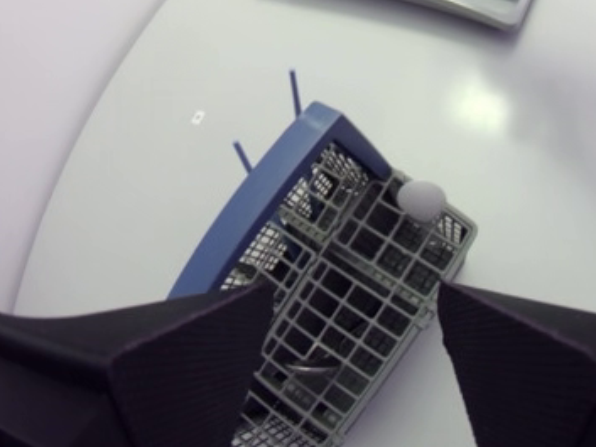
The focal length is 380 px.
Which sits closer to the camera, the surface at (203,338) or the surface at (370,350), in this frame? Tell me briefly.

The surface at (203,338), I think.

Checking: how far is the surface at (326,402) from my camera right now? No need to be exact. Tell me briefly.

Estimated at 21 centimetres.

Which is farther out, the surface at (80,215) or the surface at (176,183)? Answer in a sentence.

The surface at (80,215) is further away.

